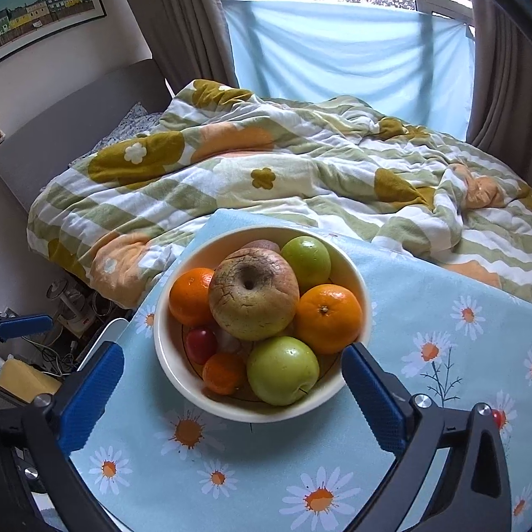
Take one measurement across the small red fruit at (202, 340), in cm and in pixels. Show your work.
True size ≈ 3.3 cm
Edges: (188, 359), (211, 330)
Apparent size = √((211 - 188)² + (359 - 330)²) = 37 px
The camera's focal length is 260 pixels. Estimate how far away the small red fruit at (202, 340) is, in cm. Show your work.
Distance = focal length × true size / apparent size = 260 × 3.3 / 37 = 23.2 cm
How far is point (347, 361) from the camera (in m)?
0.10
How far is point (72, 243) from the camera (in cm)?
71.9
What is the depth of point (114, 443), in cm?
19.9
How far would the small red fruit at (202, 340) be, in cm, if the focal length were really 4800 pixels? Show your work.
Distance = focal length × true size / apparent size = 4800 × 3.3 / 37 = 428.1 cm
